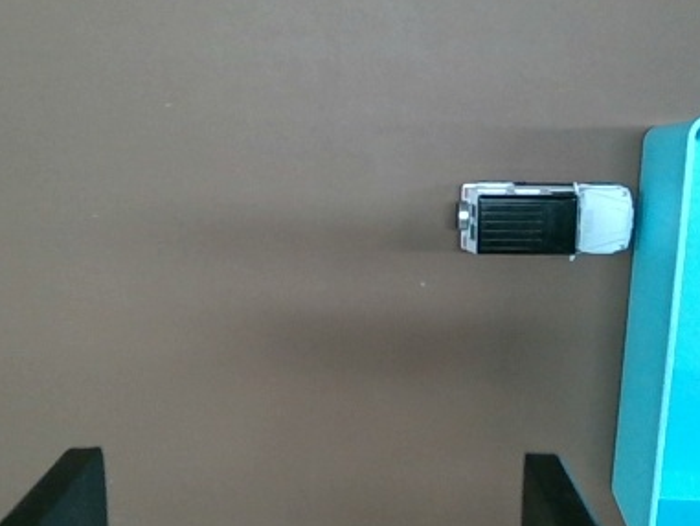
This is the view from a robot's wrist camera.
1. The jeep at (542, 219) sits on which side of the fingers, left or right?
right
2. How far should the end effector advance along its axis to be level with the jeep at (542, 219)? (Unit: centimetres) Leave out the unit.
33.9
